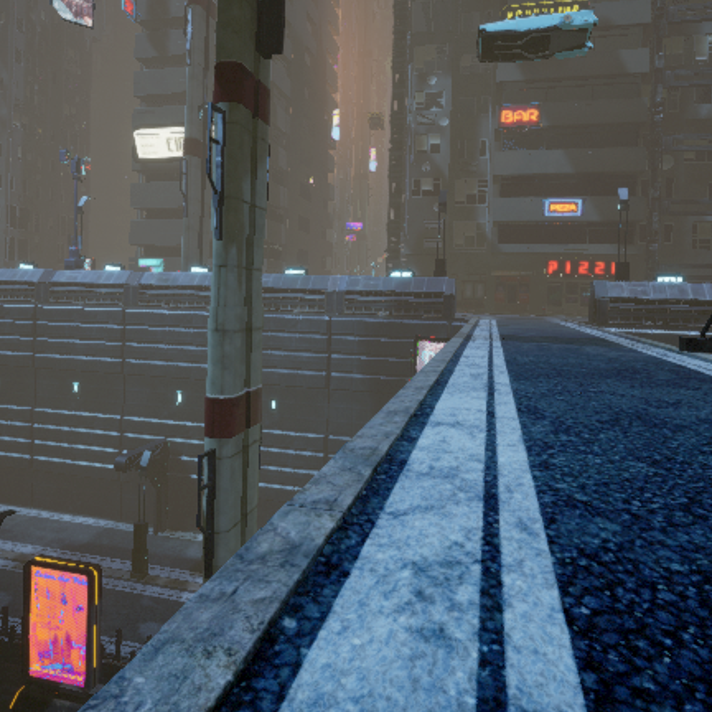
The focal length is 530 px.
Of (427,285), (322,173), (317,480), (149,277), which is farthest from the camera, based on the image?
(322,173)

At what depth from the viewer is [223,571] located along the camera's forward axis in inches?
73.6

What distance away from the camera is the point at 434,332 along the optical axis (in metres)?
25.4

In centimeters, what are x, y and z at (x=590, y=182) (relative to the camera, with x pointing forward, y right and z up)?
(3182, 1477, 1100)

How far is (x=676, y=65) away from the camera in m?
32.2

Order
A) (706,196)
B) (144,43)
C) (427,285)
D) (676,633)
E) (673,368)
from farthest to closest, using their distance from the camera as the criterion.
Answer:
(144,43), (706,196), (427,285), (673,368), (676,633)

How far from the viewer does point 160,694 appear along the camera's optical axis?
1.32 metres

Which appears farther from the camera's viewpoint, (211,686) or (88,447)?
(88,447)

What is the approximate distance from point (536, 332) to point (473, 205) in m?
22.6

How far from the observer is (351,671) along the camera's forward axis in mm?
1462

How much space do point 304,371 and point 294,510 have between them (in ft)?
82.3

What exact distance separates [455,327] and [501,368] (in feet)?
59.0

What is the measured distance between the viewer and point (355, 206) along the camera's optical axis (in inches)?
2995

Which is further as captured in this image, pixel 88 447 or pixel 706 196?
pixel 706 196

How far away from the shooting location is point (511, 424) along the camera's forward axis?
413 cm

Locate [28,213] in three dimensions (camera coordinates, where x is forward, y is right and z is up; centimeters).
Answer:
(5089, -3190, 1413)

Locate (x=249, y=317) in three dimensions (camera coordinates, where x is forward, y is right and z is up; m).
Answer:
(15.39, -3.08, 1.20)

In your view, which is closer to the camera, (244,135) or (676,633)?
(676,633)

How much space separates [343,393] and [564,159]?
66.5 feet

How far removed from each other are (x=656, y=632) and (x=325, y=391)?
2583cm

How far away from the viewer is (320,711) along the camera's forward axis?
1.34 metres

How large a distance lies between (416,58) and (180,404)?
90.6ft

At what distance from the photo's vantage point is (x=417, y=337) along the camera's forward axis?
25.1 metres
